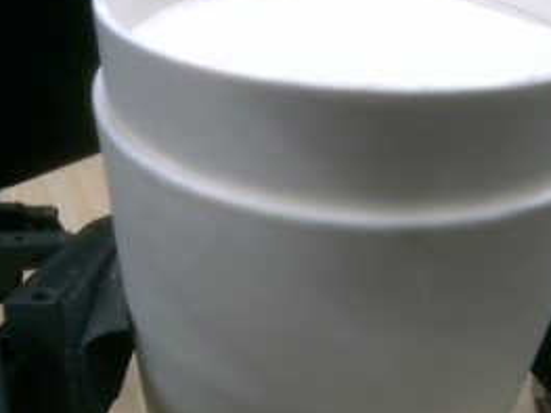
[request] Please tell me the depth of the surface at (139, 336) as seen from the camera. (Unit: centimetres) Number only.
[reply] 7
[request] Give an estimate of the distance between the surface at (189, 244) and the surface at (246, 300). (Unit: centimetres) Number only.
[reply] 1
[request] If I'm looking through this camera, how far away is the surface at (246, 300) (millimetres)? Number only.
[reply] 51
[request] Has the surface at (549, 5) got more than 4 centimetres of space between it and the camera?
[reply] Yes
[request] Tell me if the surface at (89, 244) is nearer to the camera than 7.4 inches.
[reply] Yes
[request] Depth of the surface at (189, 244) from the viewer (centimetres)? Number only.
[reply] 5
